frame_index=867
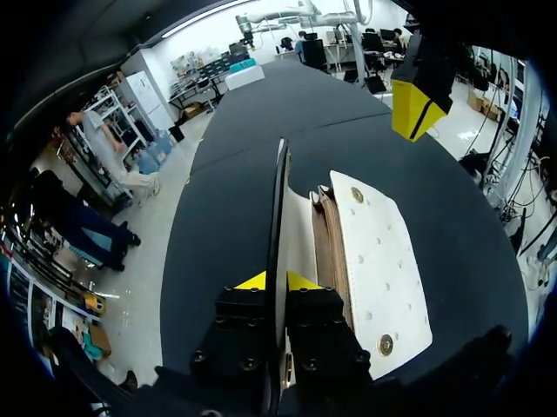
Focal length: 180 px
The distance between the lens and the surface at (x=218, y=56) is 3.62 meters.
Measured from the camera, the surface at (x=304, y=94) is 0.70 meters away.
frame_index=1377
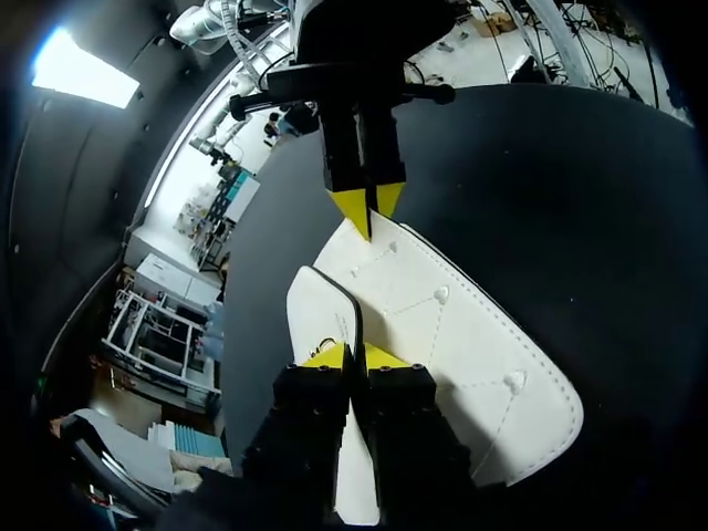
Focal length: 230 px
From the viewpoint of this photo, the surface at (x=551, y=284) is 0.10 meters away.
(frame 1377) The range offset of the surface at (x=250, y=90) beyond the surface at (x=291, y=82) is 1.04 meters.
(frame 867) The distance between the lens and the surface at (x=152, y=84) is 3.27 meters.
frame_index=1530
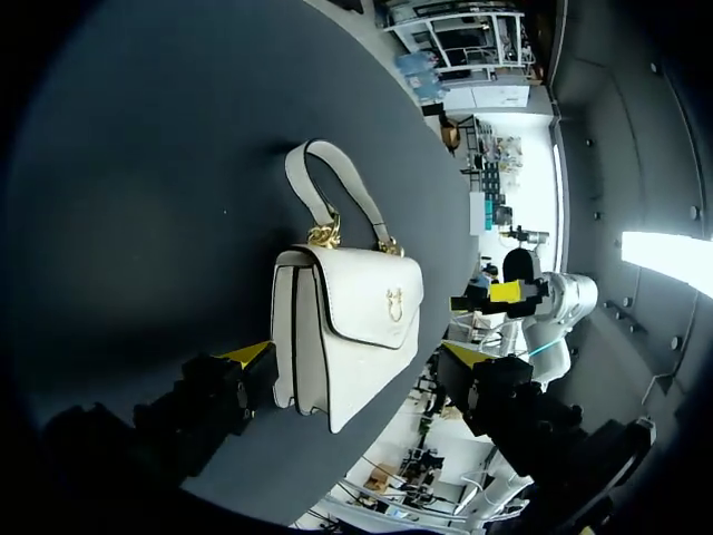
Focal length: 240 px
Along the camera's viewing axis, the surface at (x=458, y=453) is 3.74 meters out.
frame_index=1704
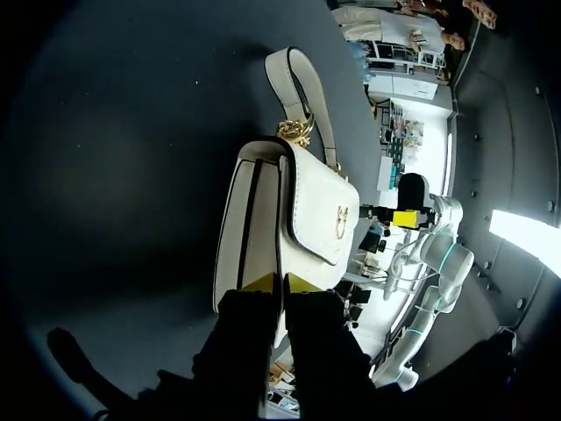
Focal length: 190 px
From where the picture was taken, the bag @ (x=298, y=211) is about 0.11 meters away.
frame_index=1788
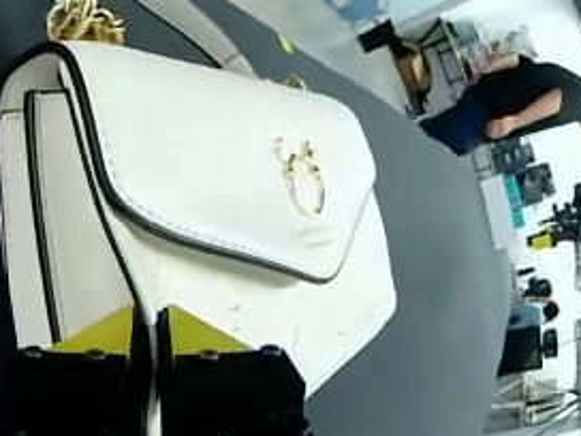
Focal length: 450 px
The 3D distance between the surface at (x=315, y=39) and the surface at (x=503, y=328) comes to 2.28 meters.
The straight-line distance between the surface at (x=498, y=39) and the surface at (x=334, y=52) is 3.06 meters.
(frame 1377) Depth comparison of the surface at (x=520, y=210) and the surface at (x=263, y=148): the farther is the surface at (x=263, y=148).
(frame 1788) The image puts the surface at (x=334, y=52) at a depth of 3.34 meters.
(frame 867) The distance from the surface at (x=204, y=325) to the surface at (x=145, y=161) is 3.44 meters.
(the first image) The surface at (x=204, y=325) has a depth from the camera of 0.24 meters.
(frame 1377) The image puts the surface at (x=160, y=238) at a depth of 4.33 meters.
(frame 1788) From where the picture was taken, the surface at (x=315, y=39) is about 3.02 meters away.
